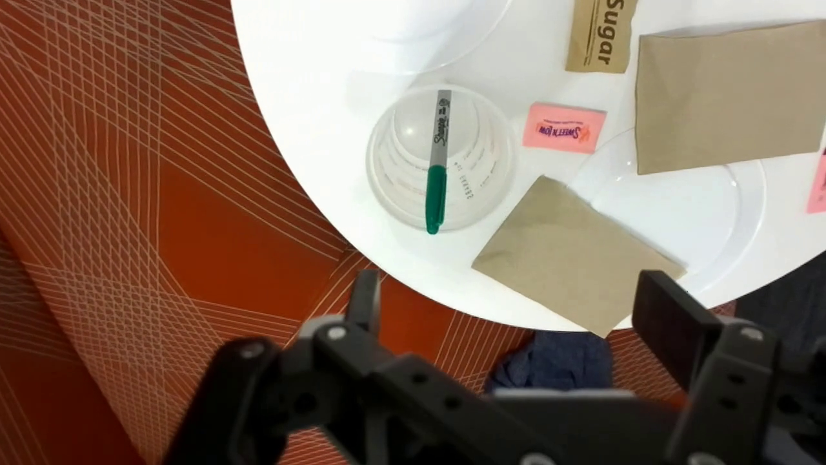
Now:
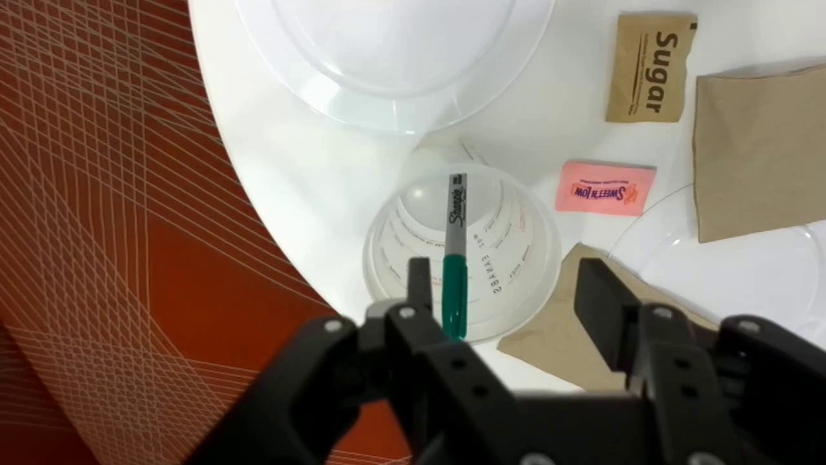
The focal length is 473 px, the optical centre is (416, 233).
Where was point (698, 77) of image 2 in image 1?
[641, 36]
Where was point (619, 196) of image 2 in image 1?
[575, 135]
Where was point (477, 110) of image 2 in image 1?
[461, 56]
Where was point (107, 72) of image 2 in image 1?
[128, 25]
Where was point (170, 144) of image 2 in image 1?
[183, 95]
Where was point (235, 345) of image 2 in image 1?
[236, 286]
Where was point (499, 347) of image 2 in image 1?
[472, 265]
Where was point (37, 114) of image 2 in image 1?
[61, 61]
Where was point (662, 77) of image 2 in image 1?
[611, 34]
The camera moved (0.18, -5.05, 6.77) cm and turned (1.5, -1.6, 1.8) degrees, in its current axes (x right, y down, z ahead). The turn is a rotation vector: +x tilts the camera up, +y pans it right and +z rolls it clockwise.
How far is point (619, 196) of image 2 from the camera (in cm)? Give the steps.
Match in image 1: (575, 135)
Lens distortion: small
Corrected for the turn = (575, 135) rotated by (-1.5, 1.6, -1.8) degrees = (586, 142)
Parallax in y = 142 - 196 = -54 px
Pixels from centre = 142 - 233 = -91 px
Depth = (focal length · move down - pixels from centre · move ahead) / parallax = (473 · (-5.05) - (-91) · 6.77) / (-54) = (-2388.65 - (-616.07)) / (-54) = -1772.58 / (-54) = 32.8 cm
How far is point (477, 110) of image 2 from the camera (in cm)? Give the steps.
Match in image 1: (461, 56)
Lens distortion: small
Corrected for the turn = (461, 56) rotated by (-1.5, 1.6, -1.8) degrees = (469, 68)
Parallax in y = 68 - 110 = -42 px
Pixels from centre = 68 - 233 = -165 px
Depth = (focal length · move down - pixels from centre · move ahead) / parallax = (473 · (-5.05) - (-165) · 6.77) / (-42) = (-2388.65 - (-1117.05)) / (-42) = -1271.6 / (-42) = 30.3 cm
